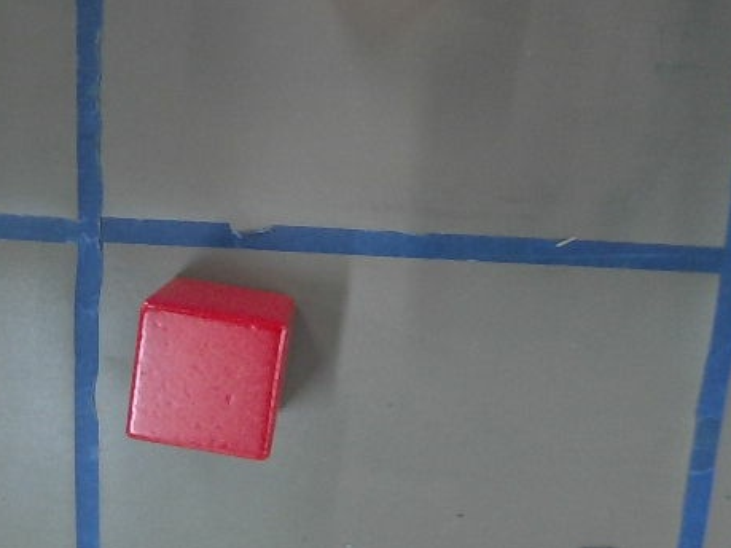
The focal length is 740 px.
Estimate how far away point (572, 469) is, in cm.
29.4
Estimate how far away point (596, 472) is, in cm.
29.4
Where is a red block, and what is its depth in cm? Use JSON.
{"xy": [212, 343], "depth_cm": 23.3}
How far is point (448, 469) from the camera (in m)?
0.296
